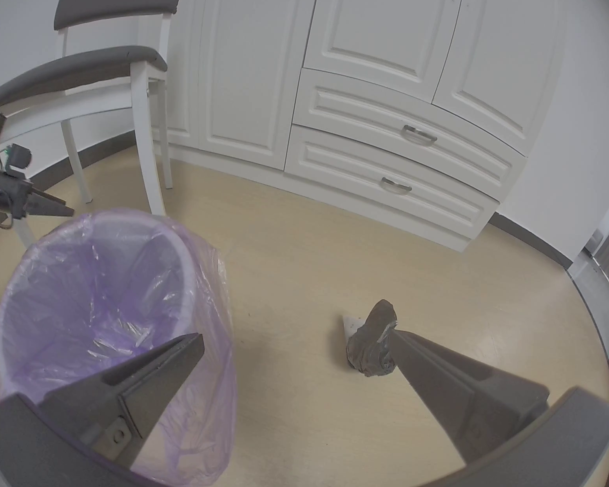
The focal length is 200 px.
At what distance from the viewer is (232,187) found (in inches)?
29.25

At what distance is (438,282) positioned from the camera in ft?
1.921

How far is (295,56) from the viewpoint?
47.0cm

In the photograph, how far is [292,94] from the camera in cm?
55.0

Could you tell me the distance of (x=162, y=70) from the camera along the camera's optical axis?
332 mm

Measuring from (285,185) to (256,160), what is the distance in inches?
5.95

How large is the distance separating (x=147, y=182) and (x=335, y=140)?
54.9 cm

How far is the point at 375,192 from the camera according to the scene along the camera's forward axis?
0.691 metres

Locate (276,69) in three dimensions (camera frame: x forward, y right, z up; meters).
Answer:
(0.508, -0.083, 0.547)

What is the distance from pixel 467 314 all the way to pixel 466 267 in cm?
25.9

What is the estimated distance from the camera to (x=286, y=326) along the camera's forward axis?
39.4cm

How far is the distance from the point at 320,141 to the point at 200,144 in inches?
20.46

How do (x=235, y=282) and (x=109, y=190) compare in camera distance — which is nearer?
(x=235, y=282)

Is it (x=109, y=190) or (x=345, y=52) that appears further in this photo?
(x=109, y=190)

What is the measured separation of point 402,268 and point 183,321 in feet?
2.010

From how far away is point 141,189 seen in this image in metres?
0.618

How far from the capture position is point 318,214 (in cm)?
72.0

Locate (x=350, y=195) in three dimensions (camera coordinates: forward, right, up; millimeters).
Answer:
(738, 173, 176)

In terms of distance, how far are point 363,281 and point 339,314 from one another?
0.130m

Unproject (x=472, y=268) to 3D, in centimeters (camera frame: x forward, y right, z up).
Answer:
(68.4, 67.7, -10.6)

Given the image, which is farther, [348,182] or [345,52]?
[348,182]
